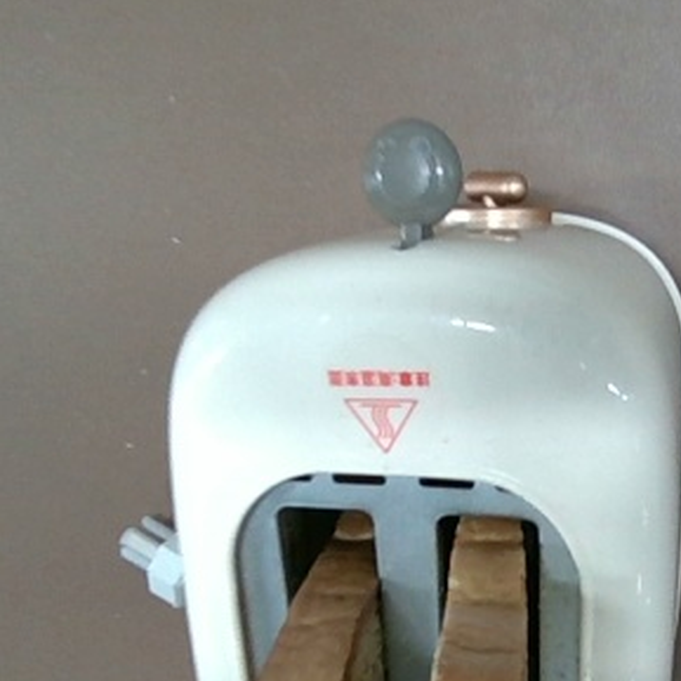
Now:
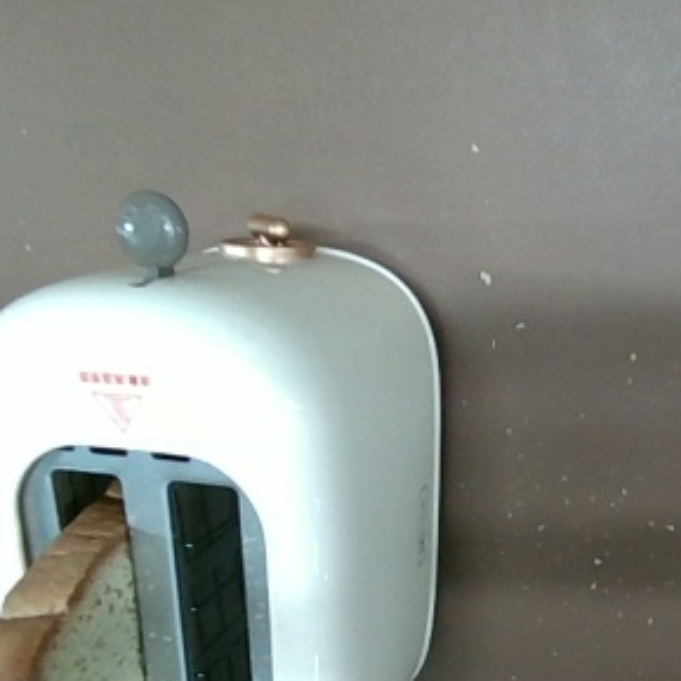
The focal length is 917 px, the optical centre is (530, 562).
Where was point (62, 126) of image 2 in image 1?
[218, 89]
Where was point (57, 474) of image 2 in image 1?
[284, 514]
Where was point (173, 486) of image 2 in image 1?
[446, 521]
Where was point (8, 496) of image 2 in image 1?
[221, 546]
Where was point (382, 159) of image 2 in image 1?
[617, 99]
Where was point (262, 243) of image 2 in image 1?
[488, 206]
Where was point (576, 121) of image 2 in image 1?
out of view
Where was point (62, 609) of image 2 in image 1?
out of view
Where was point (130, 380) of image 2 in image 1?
[402, 379]
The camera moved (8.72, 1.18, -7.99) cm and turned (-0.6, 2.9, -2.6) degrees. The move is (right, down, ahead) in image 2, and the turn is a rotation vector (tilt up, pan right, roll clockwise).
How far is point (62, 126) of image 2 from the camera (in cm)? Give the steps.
Match in image 1: (218, 89)
Lens distortion: small
With the camera's turn undone = (218, 89) rotated by (0.6, -2.9, 2.6) degrees = (186, 53)
Shift in x = 186 - 62 = 124 px
Pixels from centre = 186 - 530 = -344 px
Depth = (focal length × move right - pixels from centre × move ahead) / shift = (917 × 8.72 - (-344) × (-7.99)) / 124 = (7996.24 - 2748.56) / 124 = 5247.68 / 124 = 42.3 cm
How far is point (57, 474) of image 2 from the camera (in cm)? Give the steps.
Match in image 1: (284, 514)
Lens distortion: small
With the camera's turn undone = (284, 514) rotated by (0.6, -2.9, 2.6) degrees = (236, 491)
Shift in x = 236 - 57 = 179 px
Pixels from centre = 236 - 530 = -294 px
Depth = (focal length × move right - pixels from centre × move ahead) / shift = (917 × 8.72 - (-294) × (-7.99)) / 179 = (7996.24 - 2349.06) / 179 = 5647.18 / 179 = 31.5 cm
